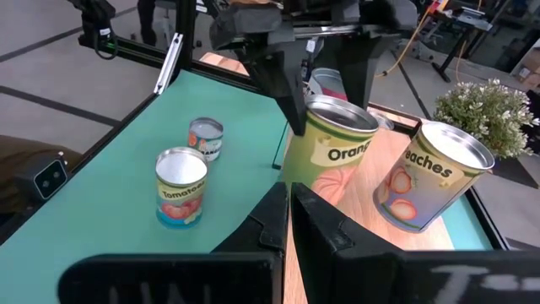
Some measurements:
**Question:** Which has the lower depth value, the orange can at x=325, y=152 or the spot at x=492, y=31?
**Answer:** orange can at x=325, y=152

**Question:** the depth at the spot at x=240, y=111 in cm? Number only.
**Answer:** 64.7

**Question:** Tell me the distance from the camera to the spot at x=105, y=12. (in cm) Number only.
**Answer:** 67.0

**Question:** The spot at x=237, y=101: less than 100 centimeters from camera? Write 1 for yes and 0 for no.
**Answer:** 1

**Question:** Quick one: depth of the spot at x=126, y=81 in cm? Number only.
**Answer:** 217.6

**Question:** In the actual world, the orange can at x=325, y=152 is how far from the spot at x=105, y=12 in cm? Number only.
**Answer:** 71.8

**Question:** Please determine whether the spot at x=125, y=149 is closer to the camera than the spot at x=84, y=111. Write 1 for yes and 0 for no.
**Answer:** 1

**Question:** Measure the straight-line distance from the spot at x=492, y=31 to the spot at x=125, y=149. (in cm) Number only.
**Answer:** 518.5

